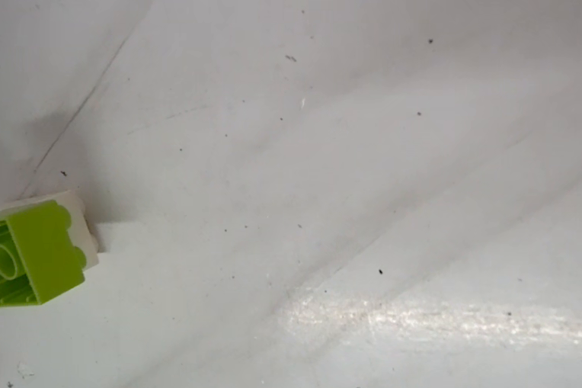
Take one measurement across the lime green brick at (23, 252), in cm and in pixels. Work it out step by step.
Physical span ≈ 3.3 cm
Opposite edges: (13, 210), (36, 304)
Apparent span = √((36 - 13)² + (304 - 210)²) = 97 px
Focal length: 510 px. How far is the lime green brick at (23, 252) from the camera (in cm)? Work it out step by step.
Distance = focal length · physical span / apparent span = 510 · 3.3 / 97 = 17.4 cm
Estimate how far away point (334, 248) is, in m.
0.18
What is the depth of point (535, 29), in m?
0.13
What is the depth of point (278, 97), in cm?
16.6
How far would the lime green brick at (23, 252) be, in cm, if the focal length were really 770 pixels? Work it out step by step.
Distance = focal length · physical span / apparent span = 770 · 3.3 / 97 = 26.2 cm
